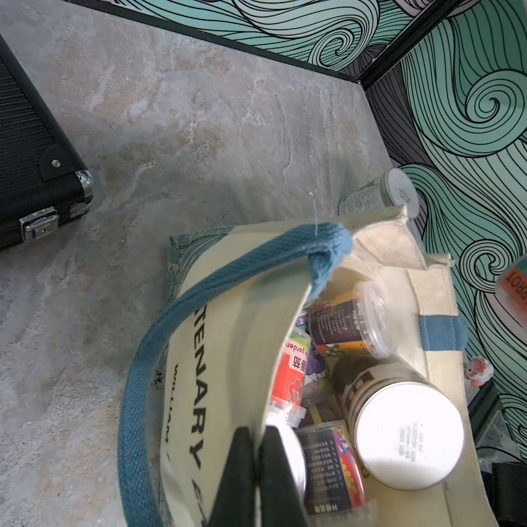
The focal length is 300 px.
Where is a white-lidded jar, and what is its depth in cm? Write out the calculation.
Location: (406, 425)
Edge pixels: (351, 434), (448, 399)
Size in pixels = √((448 - 351)² + (434 - 399)²) = 103 px
Real size ≈ 7.8 cm
Distance = focal length · real size / size in pixels = 300 · 7.8 / 103 = 22.7 cm
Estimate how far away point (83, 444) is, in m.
0.251
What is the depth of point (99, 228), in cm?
30.7
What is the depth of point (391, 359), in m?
0.269
